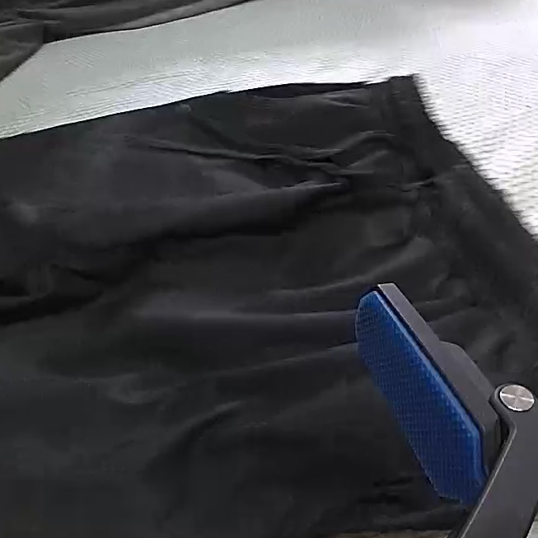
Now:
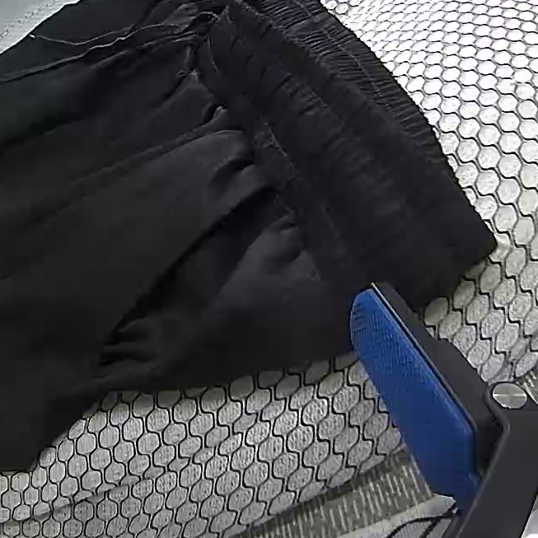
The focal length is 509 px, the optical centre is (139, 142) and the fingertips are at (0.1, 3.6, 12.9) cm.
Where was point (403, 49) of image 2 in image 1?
out of view
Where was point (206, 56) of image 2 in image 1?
[427, 220]
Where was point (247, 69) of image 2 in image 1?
[491, 254]
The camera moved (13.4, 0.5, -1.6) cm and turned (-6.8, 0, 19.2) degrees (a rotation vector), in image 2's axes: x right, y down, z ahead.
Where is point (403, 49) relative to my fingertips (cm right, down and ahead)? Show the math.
In image 1: out of view, so can't triangulate
Estimated depth ≈ 22.8 cm
Right of the camera ≈ 13.3 cm
Down from the camera ≈ -4.6 cm
Offset = (right, down, depth) − fingertips = (13.3, -4.6, 22.8) − (0.1, 3.6, 12.9) = (13.2, -8.2, 9.9) cm
Between the fingers? no
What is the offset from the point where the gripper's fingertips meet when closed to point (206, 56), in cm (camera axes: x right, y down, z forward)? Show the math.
In image 1: (427, 220)
Lens distortion: too large to triangulate
Estimated depth ≈ 27.4 cm
Right of the camera = (x − centre x) × depth ÷ focal length = (206 − 139) × 27.4 ÷ 509 = 3.6 cm
Down from the camera = (y − centre y) × depth ÷ focal length = (56 − 142) × 27.4 ÷ 509 = -4.6 cm
Offset = (right, down, depth) − fingertips = (3.6, -4.6, 27.4) − (0.1, 3.6, 12.9) = (3.5, -8.2, 14.5) cm
Between the fingers? no
